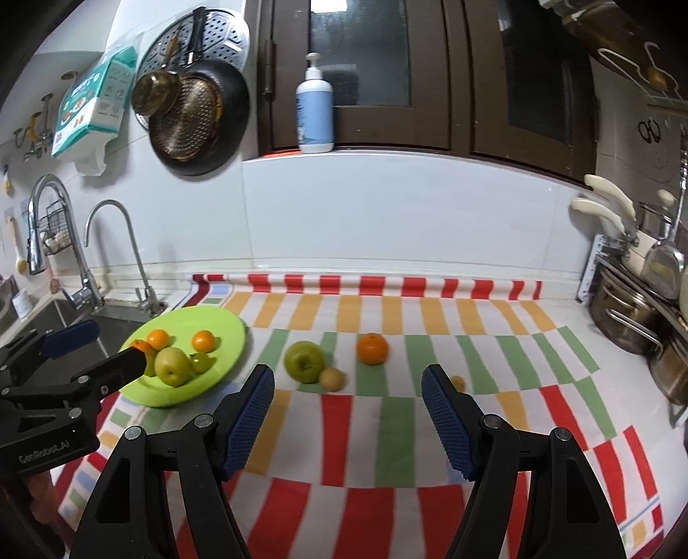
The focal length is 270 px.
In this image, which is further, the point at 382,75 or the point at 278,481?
the point at 382,75

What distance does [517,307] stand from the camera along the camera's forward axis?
1.411 feet

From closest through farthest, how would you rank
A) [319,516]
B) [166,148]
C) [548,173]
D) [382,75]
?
[319,516], [166,148], [382,75], [548,173]

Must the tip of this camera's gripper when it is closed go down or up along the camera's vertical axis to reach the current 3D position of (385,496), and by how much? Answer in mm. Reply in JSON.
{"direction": "down", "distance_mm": 136}

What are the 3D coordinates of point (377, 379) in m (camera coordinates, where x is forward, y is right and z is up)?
(0.305, 0.036, -0.100)

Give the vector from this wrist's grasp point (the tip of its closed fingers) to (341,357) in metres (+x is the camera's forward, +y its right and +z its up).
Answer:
(0.210, -0.009, -0.044)

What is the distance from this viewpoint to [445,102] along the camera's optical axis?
0.37m

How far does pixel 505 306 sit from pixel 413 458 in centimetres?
35.0

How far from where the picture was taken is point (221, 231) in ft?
1.51

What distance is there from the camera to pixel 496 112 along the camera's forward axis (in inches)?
14.04

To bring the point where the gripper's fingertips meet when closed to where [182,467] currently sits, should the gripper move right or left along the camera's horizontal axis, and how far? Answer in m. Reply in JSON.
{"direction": "left", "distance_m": 0.045}

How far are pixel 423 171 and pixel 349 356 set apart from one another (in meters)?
0.31

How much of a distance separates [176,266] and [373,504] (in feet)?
1.89

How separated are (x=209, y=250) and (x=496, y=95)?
0.65 meters

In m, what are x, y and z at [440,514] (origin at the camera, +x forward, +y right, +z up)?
(0.156, 0.079, -0.185)

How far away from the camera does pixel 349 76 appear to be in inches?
14.47

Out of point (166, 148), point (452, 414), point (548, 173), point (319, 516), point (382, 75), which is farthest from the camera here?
point (548, 173)

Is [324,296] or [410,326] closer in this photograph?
[410,326]

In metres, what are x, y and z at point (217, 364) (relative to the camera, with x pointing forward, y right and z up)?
(0.303, -0.167, -0.088)

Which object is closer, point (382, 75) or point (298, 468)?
point (298, 468)

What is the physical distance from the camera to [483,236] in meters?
0.42

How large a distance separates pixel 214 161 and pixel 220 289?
0.25m

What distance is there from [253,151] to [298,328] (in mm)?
335

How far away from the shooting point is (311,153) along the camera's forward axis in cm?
39.3

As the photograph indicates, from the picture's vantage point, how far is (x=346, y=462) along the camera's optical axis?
0.21m

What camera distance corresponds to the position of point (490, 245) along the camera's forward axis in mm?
432

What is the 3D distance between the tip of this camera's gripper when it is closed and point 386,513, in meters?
0.15
